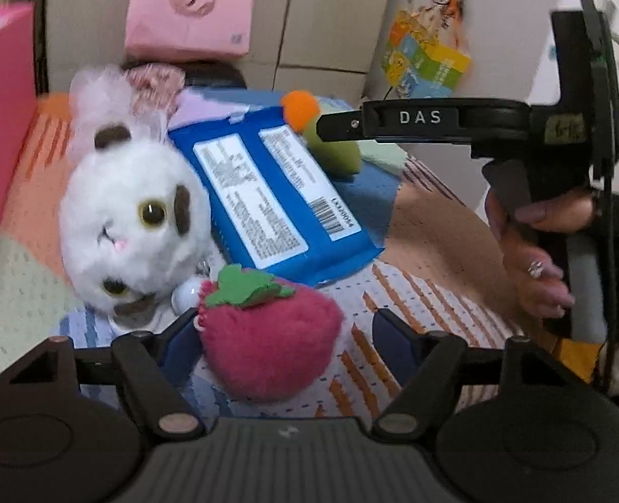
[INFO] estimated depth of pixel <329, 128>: 21.0 cm
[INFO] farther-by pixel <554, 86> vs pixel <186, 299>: 49.2 cm
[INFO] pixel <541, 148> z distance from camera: 14.7 cm
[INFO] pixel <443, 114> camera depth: 15.1 cm
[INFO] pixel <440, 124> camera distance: 15.2 cm
